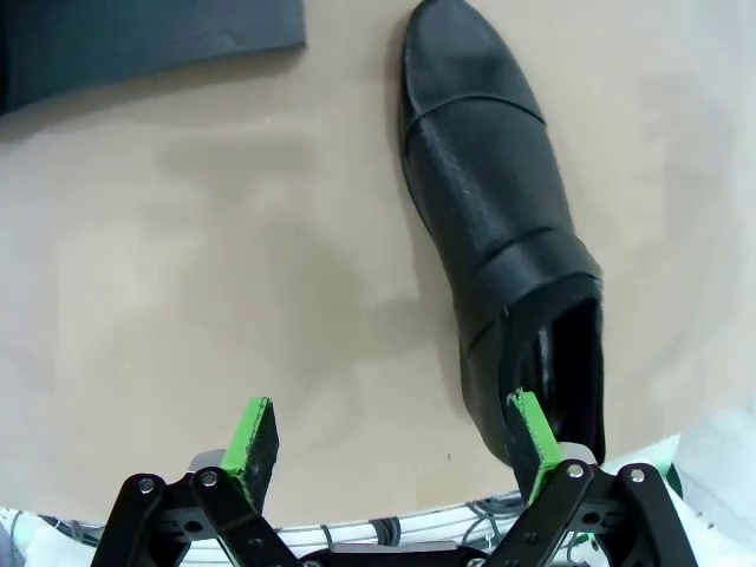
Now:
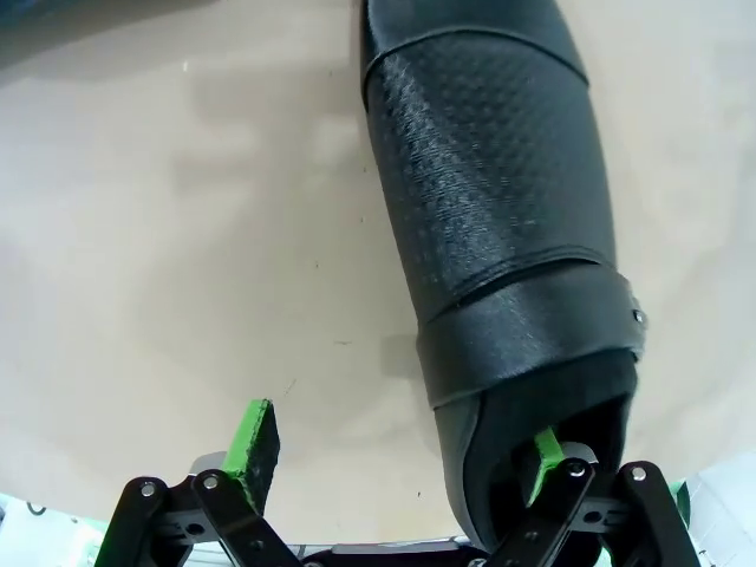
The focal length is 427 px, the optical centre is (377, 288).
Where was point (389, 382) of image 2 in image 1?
[422, 353]
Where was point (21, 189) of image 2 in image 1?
[116, 209]
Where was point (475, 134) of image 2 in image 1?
[483, 161]
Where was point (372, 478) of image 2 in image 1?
[411, 443]
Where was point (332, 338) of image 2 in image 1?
[380, 319]
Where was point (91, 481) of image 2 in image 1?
hidden
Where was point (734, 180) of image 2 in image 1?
[662, 182]
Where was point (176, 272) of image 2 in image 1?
[260, 273]
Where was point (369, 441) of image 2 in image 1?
[408, 406]
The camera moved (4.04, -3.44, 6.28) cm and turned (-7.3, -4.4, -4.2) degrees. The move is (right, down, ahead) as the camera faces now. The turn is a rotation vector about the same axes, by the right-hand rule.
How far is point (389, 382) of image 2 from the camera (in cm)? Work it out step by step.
Same point in image 1: (422, 353)
Lens distortion: small
Without the rotation = (422, 353) rotated by (7.3, 4.4, 4.2) degrees = (452, 303)
Shift in y = 303 - 382 = -79 px
Pixels from centre = 303 - 288 = 15 px
Depth = (focal length * move down - pixels from centre * move ahead) / shift = (427 * (-3.44) - 15 * 6.28) / (-79) = (-1468.88 - 94.2) / (-79) = -1563.08 / (-79) = 19.8 cm
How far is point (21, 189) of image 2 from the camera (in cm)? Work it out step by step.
Same point in image 1: (116, 209)
Lens distortion: too large to triangulate
Depth by eye ~ 14.4 cm
